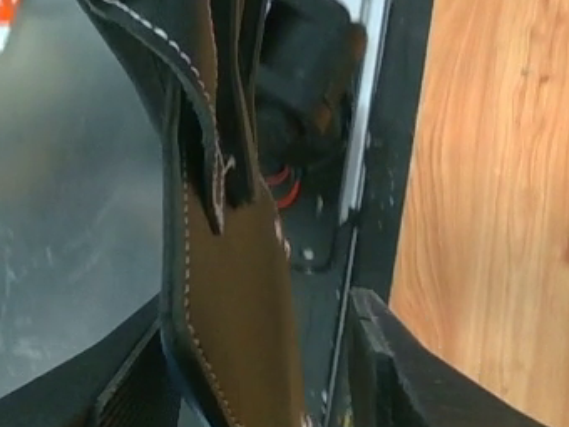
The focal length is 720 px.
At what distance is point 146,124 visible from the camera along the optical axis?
580mm

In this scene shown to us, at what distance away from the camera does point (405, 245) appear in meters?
0.499

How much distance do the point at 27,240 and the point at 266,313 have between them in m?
0.457

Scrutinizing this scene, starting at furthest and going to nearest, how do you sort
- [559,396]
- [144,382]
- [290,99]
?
[559,396] > [290,99] > [144,382]

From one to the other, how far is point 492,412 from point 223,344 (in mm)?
59

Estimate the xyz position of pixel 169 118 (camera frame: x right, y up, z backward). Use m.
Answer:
(-0.021, 0.017, -0.132)

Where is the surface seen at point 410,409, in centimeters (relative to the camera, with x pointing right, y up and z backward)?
(1.5, -2.3, -8.3)

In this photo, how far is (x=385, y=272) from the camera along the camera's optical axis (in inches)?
19.76

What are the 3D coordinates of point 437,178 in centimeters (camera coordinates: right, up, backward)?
(10.9, 2.5, -50.8)

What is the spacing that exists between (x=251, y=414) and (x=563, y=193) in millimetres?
400

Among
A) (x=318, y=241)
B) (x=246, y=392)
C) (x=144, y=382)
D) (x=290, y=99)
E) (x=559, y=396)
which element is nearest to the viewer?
(x=144, y=382)

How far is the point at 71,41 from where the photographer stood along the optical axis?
2.055ft

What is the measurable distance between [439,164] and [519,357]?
0.143 meters

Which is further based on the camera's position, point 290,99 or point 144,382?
point 290,99

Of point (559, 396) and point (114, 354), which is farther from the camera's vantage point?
point (559, 396)

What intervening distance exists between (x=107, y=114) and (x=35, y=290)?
15.2 centimetres

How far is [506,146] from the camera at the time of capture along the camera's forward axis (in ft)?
1.653

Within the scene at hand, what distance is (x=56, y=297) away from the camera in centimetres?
54.7

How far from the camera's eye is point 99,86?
60.4 centimetres

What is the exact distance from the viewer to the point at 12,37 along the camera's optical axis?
2.109 feet

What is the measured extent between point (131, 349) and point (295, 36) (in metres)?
0.325

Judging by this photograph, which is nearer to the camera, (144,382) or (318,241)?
(144,382)

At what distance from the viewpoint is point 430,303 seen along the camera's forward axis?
480mm
